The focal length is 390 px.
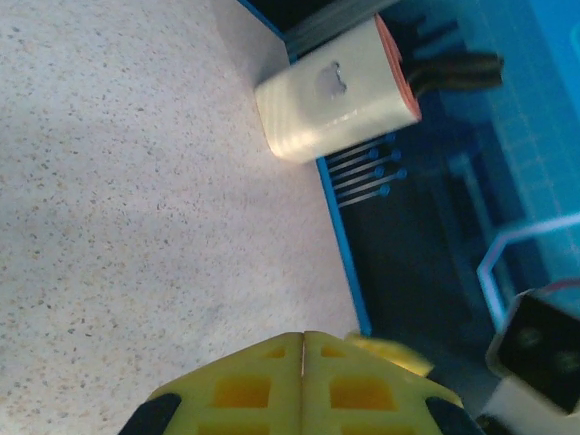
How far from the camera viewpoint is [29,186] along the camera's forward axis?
0.256m

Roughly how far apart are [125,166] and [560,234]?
1.999ft

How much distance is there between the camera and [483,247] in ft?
2.083

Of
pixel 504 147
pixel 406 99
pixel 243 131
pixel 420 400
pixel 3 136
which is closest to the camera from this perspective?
pixel 420 400

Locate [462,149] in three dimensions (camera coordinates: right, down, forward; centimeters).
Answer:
(29.7, -11.7, 66.1)

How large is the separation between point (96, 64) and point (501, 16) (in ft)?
2.103

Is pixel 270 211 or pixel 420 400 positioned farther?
pixel 270 211

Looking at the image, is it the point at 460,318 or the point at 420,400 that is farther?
the point at 460,318

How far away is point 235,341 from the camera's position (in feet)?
1.257

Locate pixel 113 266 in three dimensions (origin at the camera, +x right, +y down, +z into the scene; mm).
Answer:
(-132, 37, 293)

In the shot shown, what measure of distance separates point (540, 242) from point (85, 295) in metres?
0.622

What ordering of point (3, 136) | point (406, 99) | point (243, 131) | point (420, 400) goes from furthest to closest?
point (243, 131), point (406, 99), point (3, 136), point (420, 400)

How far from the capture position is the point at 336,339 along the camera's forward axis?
0.084 meters

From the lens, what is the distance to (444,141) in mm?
676

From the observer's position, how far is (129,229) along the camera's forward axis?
0.315 meters

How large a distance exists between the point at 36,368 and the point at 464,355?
61.7 centimetres

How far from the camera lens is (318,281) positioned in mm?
578

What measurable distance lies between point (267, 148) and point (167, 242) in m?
0.265

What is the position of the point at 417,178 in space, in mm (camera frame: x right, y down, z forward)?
(230, -70, 697)

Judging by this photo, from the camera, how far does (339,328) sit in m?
0.590

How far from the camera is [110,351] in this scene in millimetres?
270

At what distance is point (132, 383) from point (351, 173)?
57.5 cm

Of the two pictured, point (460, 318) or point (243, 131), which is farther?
point (460, 318)
